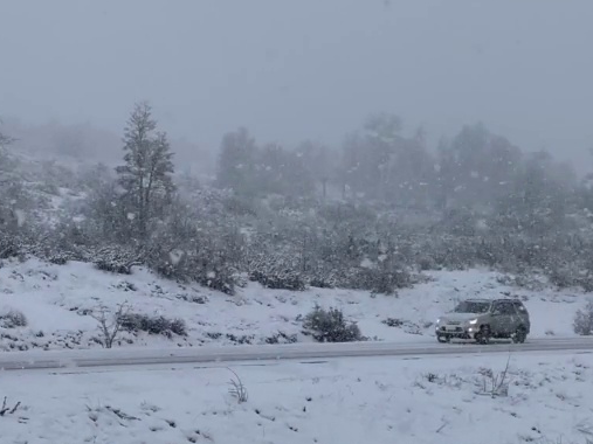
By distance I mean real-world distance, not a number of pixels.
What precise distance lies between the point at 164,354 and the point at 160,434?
6.90m

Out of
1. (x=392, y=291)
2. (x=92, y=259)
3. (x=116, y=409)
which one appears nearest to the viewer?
(x=116, y=409)

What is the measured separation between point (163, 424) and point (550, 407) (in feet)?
31.3

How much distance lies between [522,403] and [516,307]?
11114mm

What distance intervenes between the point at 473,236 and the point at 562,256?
9.03 metres

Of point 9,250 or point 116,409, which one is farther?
point 9,250

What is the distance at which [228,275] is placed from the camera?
111ft

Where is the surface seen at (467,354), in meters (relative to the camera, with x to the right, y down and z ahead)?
(4.54, 3.65, 23.20)

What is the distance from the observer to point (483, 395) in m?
19.2

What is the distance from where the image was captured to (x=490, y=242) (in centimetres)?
6148

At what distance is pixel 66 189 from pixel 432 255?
38.1m

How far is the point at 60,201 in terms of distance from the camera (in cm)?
6655

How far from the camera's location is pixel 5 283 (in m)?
26.6

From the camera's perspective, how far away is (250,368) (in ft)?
60.8

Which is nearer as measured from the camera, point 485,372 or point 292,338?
point 485,372

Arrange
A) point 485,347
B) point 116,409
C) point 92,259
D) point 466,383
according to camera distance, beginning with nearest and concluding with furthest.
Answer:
point 116,409 < point 466,383 < point 485,347 < point 92,259

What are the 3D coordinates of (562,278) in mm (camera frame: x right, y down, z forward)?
(15355, 3454, 51601)

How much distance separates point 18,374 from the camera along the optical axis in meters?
15.3

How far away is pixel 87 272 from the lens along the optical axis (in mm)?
29839

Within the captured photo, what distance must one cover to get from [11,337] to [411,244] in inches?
1431

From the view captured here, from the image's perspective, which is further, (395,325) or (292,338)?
(395,325)

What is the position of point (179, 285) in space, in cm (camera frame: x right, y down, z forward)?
(-467, 254, 3215)

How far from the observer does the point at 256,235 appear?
55807mm
